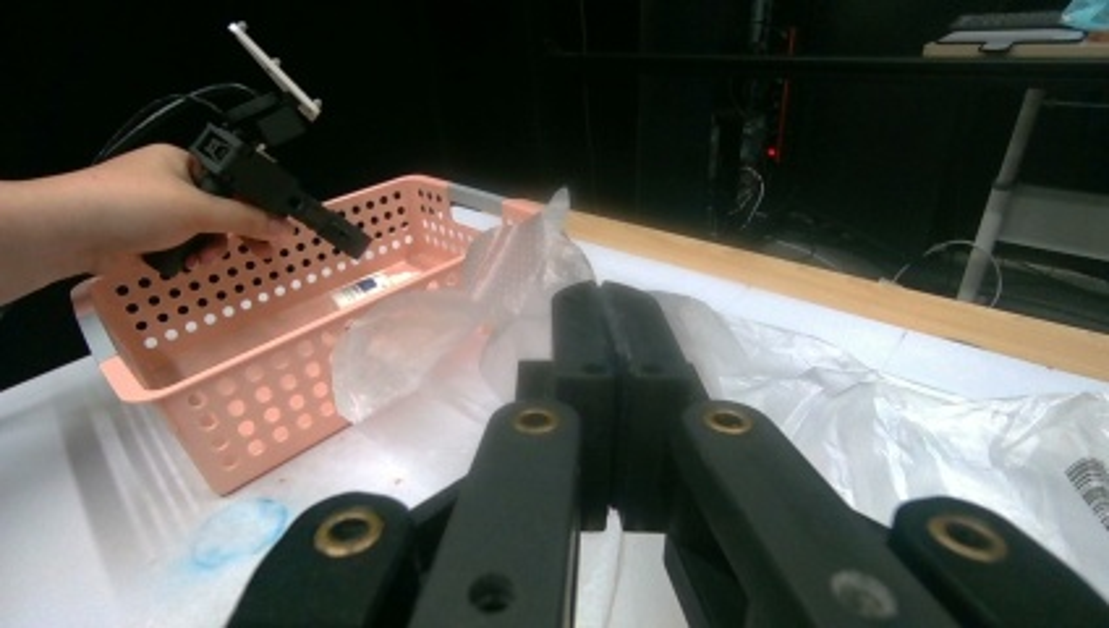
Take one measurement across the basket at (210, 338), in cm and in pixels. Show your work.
True span ≈ 29.6 cm
Opposite edges: (126, 402), (526, 202)
Span in the image = sqrt((526 - 126)^2 + (402 - 202)^2) = 447 px
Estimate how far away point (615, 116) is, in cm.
144.9
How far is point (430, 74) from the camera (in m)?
1.399
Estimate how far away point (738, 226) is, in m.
1.974
